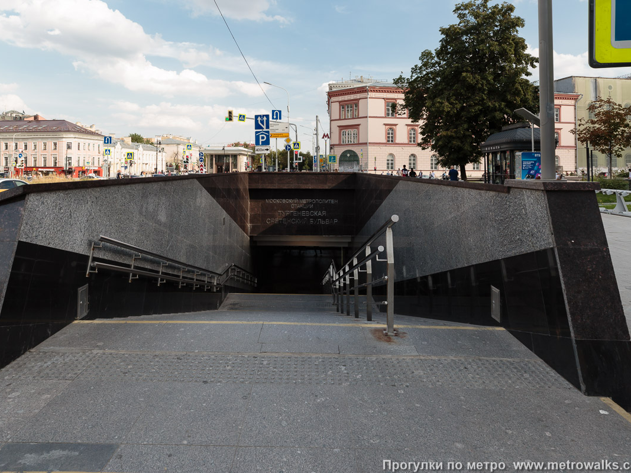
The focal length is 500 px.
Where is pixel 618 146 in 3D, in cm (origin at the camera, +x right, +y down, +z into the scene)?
(2116, -626, 3581)

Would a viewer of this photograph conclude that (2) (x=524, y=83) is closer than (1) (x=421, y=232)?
No

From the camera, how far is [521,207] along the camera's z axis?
4.60m

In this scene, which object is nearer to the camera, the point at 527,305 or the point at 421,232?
the point at 527,305

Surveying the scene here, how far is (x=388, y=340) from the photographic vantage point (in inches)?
182

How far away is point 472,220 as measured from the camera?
6.19 metres

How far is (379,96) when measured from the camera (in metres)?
64.5

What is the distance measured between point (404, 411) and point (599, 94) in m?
76.2

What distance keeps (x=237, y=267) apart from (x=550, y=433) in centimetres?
1683

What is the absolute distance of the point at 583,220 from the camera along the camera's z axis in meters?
3.95

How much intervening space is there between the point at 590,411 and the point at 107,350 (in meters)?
3.58

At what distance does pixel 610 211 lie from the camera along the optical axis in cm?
1863

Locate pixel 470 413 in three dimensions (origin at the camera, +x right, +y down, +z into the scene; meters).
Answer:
(0.95, 1.09, 3.13)

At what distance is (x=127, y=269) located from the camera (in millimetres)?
6124

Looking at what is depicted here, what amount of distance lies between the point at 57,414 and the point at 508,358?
333cm

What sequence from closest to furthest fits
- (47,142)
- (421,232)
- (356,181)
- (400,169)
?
(421,232) < (356,181) < (400,169) < (47,142)

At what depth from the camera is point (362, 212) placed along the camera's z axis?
2057 cm

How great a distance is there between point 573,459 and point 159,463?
2148 millimetres

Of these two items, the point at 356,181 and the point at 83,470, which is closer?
the point at 83,470

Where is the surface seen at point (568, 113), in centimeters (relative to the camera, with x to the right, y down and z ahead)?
(3068, -1493, 6221)

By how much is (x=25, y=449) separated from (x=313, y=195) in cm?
2191

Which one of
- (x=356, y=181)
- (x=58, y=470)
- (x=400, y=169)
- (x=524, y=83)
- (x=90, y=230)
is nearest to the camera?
(x=58, y=470)

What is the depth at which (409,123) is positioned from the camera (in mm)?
63446
